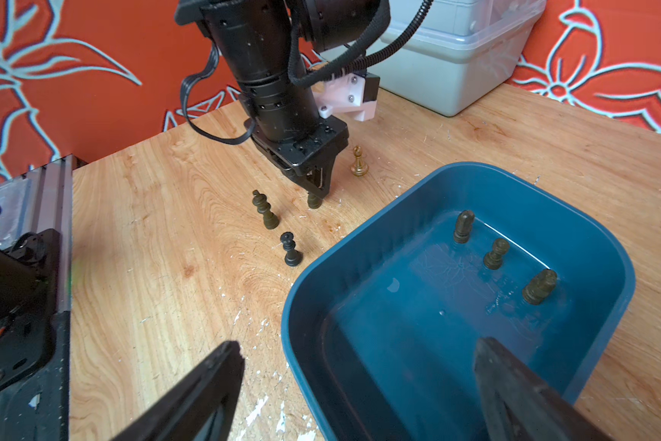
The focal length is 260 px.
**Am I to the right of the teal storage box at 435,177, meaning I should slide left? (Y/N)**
N.

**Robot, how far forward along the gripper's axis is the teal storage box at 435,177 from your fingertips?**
~7.5in.

